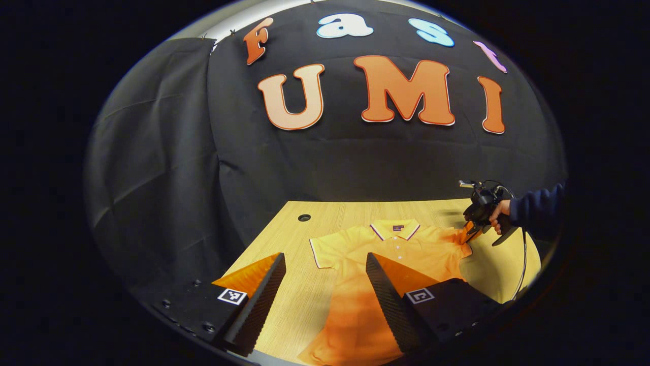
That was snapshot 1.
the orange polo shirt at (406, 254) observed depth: 40.7 centimetres
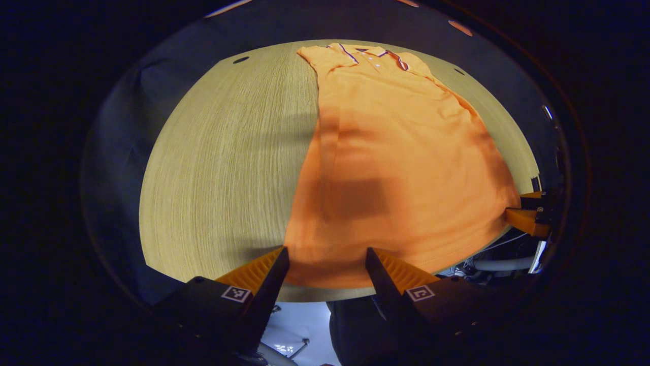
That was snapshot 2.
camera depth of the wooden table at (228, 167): 17.4 centimetres
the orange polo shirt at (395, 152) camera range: 17.2 centimetres
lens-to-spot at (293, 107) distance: 20.3 centimetres
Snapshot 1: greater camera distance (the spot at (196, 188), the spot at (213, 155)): the spot at (213, 155)
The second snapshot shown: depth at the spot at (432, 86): 22.6 centimetres
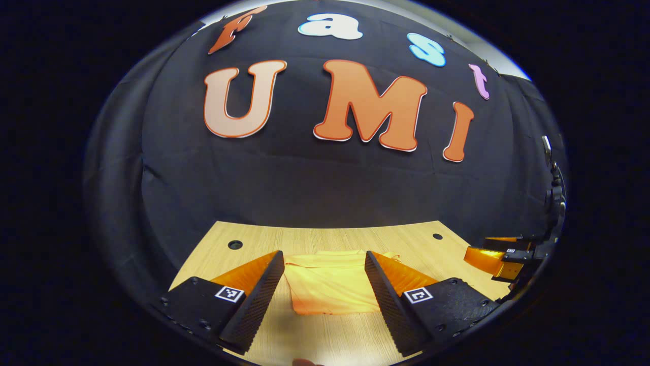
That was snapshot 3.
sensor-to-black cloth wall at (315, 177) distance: 55.1 centimetres
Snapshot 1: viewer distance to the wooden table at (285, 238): 56.1 centimetres
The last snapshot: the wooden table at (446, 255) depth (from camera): 43.7 centimetres
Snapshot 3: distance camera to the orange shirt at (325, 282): 35.7 centimetres
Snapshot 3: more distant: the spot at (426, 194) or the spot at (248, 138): the spot at (426, 194)
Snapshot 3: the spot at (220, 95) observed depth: 39.4 centimetres
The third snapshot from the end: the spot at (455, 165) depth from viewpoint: 55.5 centimetres
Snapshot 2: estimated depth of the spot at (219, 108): 21.8 centimetres
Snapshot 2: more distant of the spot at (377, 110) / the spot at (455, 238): the spot at (377, 110)
